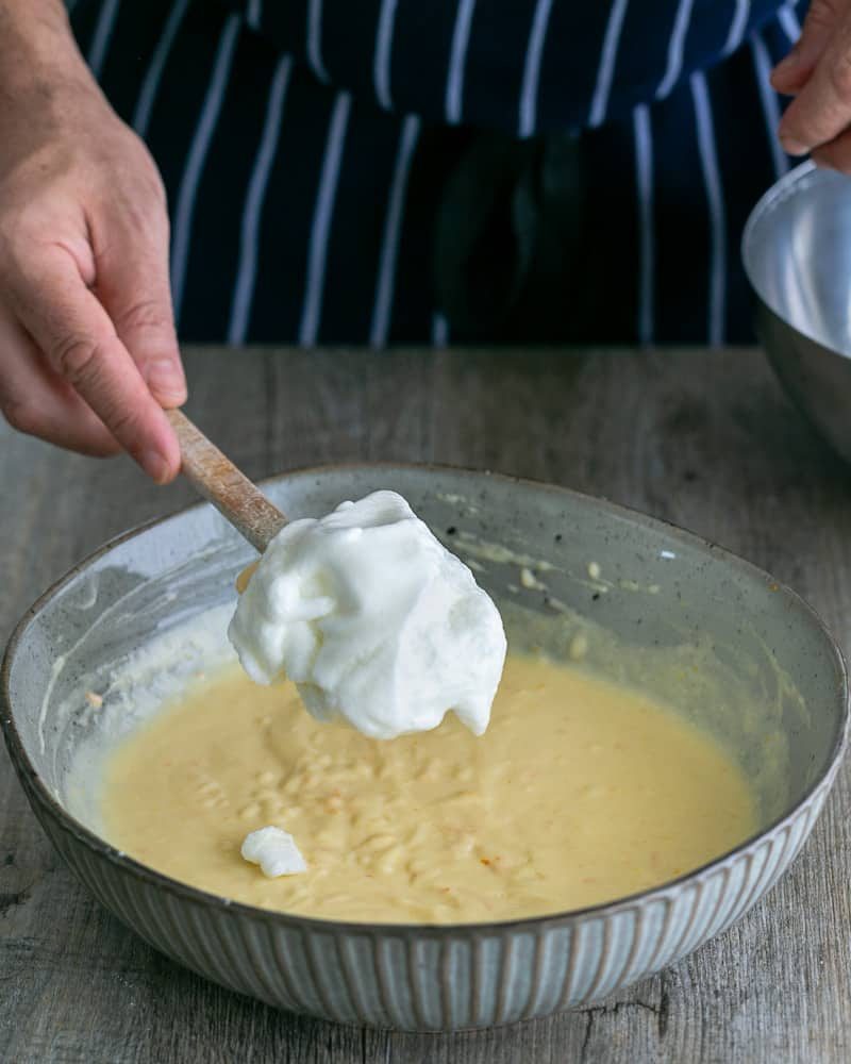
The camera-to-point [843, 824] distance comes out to 74.3 centimeters.
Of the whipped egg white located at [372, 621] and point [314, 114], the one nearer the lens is the whipped egg white located at [372, 621].
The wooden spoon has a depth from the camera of 73.6 centimeters.
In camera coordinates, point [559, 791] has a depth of 73.5 centimeters.
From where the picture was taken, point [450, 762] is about 75.3 centimeters away.
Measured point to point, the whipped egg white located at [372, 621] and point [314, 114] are 39.8 centimeters apart.
